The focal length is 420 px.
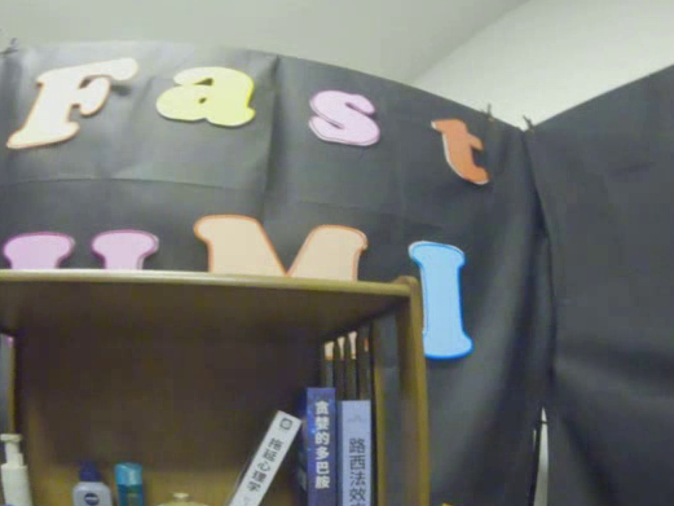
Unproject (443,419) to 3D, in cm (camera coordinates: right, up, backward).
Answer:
(25.1, -43.1, -88.5)

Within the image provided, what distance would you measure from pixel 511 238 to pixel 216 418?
39.15 inches

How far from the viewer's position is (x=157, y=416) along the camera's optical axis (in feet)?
2.13

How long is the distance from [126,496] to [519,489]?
979 millimetres

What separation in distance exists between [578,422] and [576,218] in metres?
0.70

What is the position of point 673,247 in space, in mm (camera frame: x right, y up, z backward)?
(861, 87, -850)

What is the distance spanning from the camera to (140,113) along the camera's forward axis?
1.01 m

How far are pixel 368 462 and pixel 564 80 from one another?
169.1cm

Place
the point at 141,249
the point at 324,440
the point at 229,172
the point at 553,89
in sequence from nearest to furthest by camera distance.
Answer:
the point at 324,440, the point at 141,249, the point at 229,172, the point at 553,89

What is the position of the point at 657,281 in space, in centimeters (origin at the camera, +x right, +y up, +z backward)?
(81.7, -2.0, -86.3)

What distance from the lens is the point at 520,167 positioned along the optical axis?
140.2 cm

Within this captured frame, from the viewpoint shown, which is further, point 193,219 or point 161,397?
point 193,219

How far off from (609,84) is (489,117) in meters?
0.53

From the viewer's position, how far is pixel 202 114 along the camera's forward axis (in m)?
1.06

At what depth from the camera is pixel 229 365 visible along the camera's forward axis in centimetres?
73.1

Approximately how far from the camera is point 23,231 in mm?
769

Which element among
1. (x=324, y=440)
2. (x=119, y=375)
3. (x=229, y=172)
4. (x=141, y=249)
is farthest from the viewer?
(x=229, y=172)

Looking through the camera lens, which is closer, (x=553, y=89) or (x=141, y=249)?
(x=141, y=249)

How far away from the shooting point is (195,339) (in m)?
0.71

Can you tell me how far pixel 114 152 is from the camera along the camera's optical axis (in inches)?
36.51

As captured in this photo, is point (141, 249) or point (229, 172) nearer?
point (141, 249)

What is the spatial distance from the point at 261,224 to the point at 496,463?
0.89 m

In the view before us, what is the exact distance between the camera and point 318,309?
0.57m
